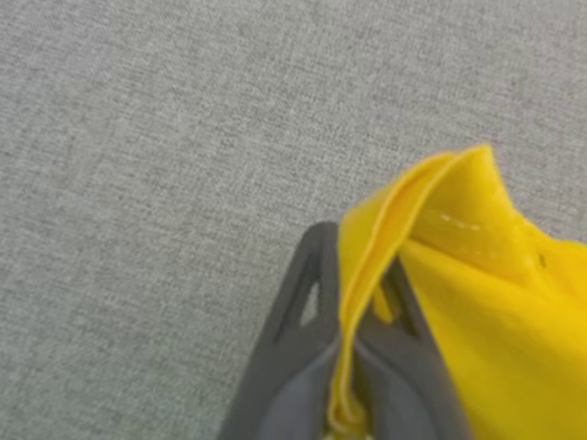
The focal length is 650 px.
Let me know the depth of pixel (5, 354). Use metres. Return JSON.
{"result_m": 0.141}
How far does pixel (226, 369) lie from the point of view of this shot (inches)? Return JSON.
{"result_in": 5.6}
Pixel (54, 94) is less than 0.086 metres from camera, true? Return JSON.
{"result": false}
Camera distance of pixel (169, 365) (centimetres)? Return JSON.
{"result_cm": 14.2}
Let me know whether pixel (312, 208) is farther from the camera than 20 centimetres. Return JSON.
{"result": false}
